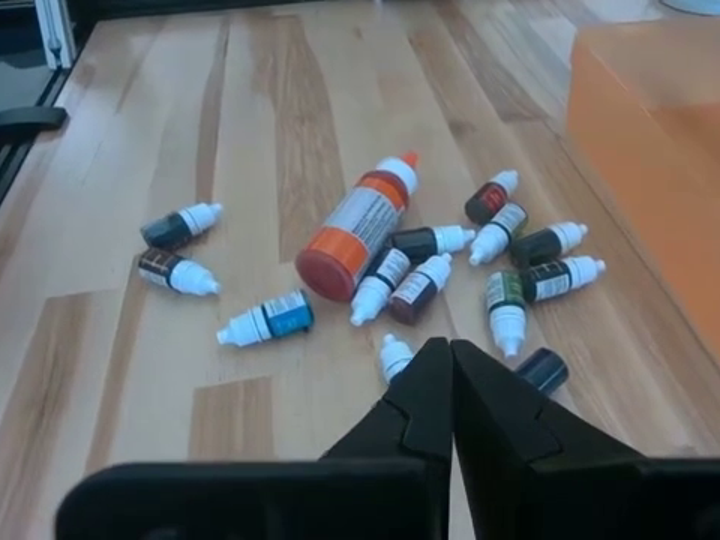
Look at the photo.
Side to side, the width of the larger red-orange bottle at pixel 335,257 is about 3.2 centimeters.
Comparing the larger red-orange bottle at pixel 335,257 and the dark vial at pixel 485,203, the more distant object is the dark vial.
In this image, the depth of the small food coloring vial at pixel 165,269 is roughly 26.4 centimeters.
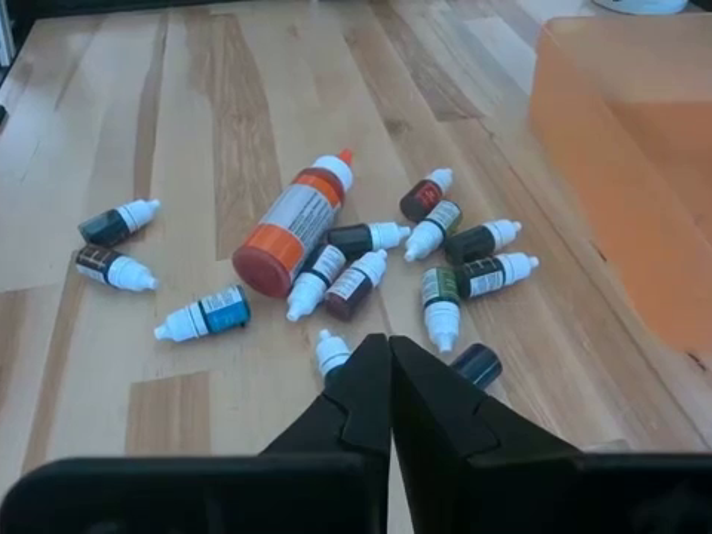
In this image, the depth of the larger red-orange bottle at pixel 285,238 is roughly 25.6 centimeters.
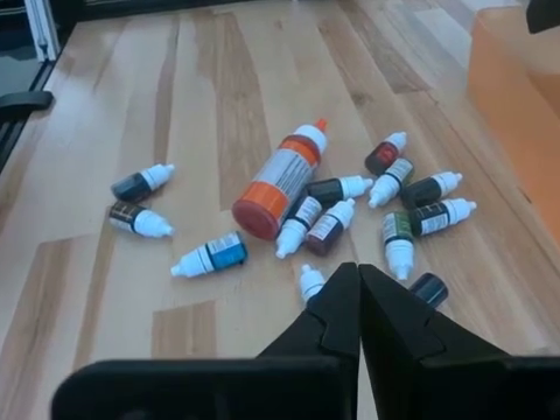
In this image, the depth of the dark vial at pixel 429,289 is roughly 21.8 centimeters.
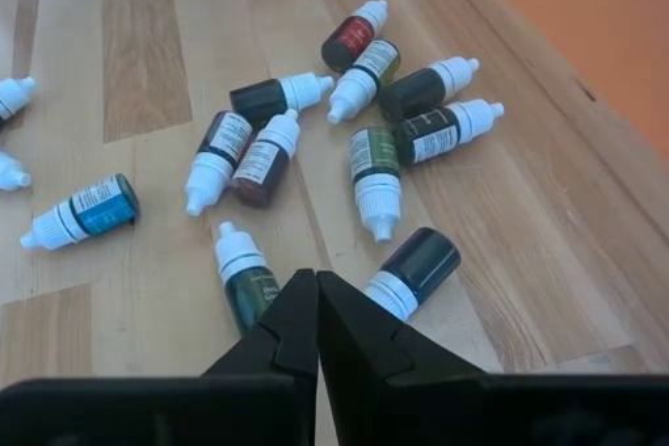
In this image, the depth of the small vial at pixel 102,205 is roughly 17.2 centimeters.
